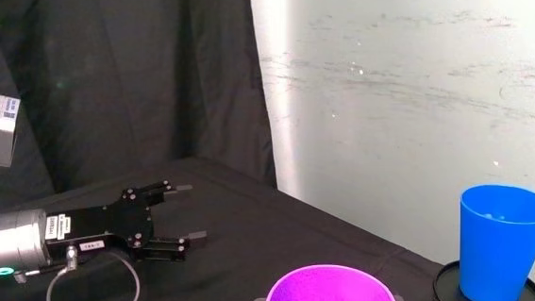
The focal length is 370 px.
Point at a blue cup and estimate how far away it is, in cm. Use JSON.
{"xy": [504, 256], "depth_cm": 25.7}
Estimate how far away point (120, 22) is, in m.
0.741
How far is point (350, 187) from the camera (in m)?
0.988
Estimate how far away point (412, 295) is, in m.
0.437
